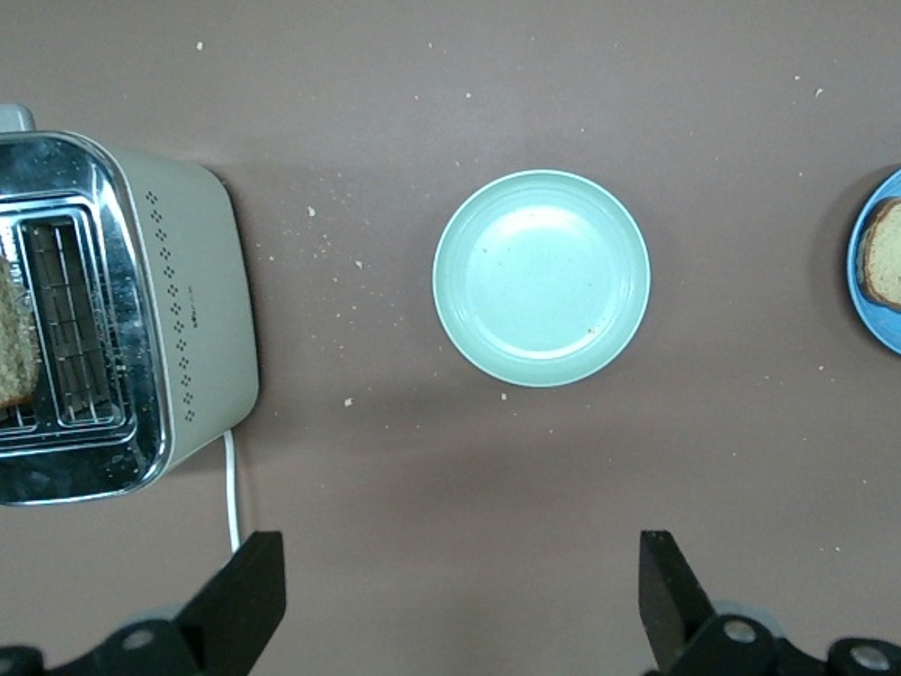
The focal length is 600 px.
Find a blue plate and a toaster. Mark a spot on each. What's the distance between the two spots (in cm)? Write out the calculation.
Blue plate: at (539, 277), depth ≈ 56.7 cm
Toaster: at (121, 250), depth ≈ 38.6 cm
Gap in the image plane ≈ 28.1 cm
Depth gap = 56.7 − 38.6 = 18.1 cm
Total distance = √(gap in the image plane² + depth gap²) = √(28.1² + 18.1²) = 33.4 cm
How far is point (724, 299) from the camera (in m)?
0.577
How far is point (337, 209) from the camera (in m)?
0.562
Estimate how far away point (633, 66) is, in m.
0.550
